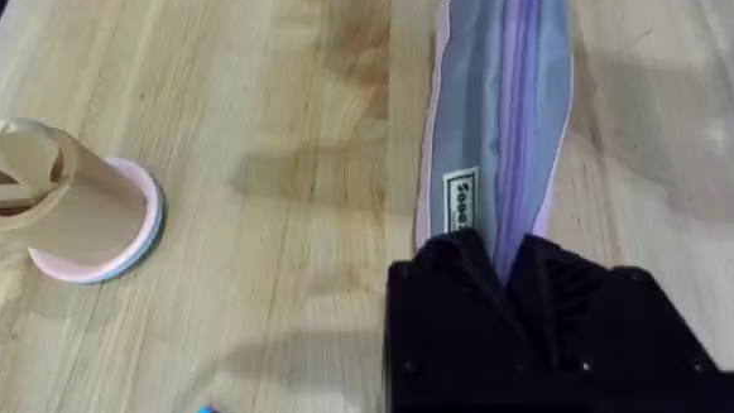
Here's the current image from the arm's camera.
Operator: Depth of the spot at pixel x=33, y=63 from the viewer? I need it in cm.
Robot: 35.7cm
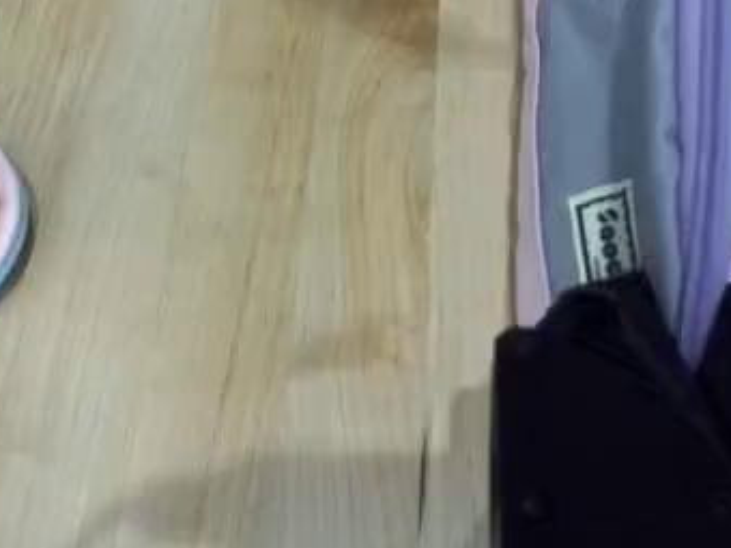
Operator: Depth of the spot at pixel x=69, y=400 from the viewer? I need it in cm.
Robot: 27.2cm
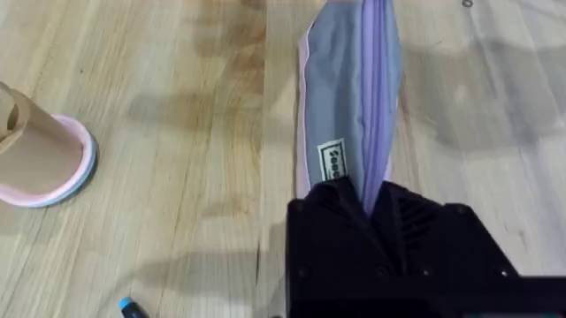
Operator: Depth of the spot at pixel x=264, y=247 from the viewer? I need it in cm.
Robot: 24.9cm
